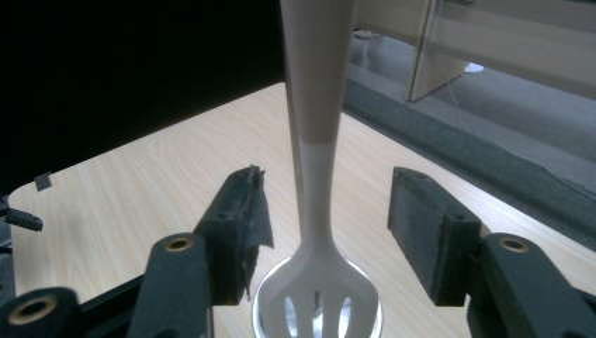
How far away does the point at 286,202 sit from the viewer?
0.462 meters

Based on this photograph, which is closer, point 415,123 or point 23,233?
point 23,233

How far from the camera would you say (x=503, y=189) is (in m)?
1.218

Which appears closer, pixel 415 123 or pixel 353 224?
pixel 353 224

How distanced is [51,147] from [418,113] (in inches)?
60.05

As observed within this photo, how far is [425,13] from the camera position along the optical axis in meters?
1.350

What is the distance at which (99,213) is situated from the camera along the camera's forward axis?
462mm

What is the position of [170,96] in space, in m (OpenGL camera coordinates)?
(-0.356, 0.208, -0.861)

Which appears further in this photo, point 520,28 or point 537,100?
point 537,100

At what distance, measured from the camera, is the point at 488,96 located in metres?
1.677

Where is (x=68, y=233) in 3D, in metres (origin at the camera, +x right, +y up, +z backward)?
(-0.331, -0.091, -0.438)

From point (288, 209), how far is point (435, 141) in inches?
47.44

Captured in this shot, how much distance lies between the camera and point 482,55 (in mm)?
1307

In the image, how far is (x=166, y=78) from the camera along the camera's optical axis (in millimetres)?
827

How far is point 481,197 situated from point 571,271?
0.129 m

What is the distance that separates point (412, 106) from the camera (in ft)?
5.402

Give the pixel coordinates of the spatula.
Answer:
[316,106]

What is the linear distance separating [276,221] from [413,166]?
245 millimetres
